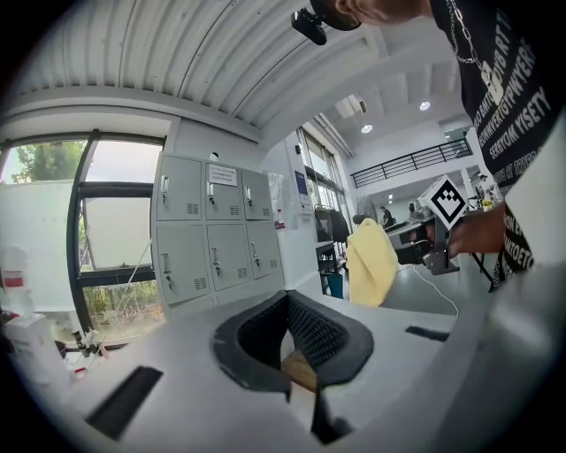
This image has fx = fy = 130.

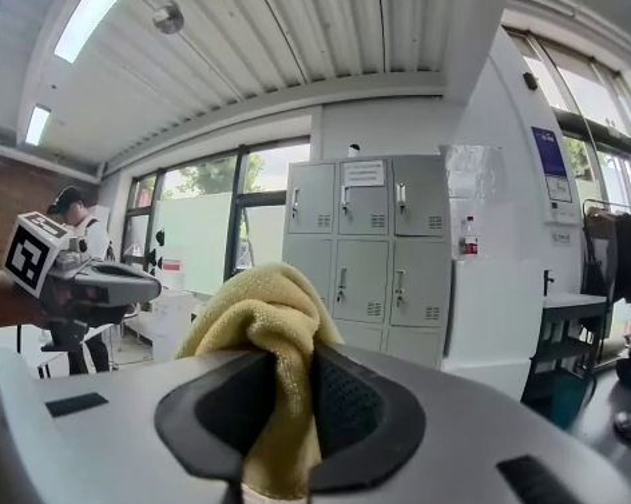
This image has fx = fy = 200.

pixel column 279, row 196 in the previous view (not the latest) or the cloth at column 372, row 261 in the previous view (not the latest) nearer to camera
cloth at column 372, row 261 in the previous view (not the latest)
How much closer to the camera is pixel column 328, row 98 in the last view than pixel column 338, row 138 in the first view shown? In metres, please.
3.38
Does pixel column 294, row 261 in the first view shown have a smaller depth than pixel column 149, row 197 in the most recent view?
Yes
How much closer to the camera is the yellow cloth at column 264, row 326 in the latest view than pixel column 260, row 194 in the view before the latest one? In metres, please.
1.07
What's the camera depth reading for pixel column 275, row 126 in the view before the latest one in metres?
1.65
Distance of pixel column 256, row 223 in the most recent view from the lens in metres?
2.21
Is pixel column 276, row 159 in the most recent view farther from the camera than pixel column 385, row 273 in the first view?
Yes
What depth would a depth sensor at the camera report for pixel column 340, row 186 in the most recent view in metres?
1.11
